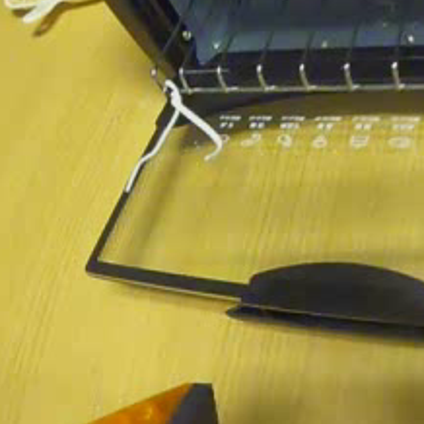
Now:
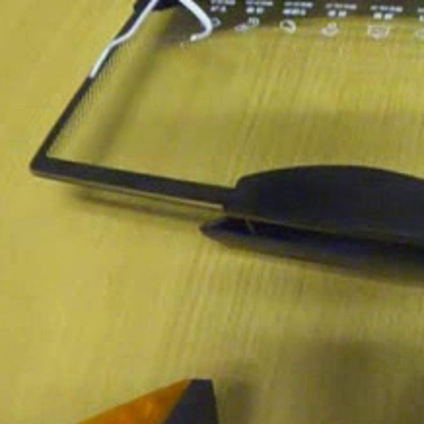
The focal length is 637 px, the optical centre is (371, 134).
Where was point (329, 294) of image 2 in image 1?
[333, 357]
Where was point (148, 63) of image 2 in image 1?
[172, 173]
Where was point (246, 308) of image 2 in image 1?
[268, 371]
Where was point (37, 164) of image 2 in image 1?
[89, 268]
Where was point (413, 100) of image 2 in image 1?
[395, 192]
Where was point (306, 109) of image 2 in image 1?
[307, 205]
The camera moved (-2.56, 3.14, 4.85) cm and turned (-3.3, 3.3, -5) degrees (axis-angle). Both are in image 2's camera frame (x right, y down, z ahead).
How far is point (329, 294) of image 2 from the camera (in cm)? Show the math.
Match in image 1: (333, 357)
Lens distortion: too large to triangulate
Depth by eye ≈ 22.5 cm
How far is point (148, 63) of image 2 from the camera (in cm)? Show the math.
Match in image 1: (172, 173)
Lens distortion: too large to triangulate
Depth by eye ≈ 30.5 cm
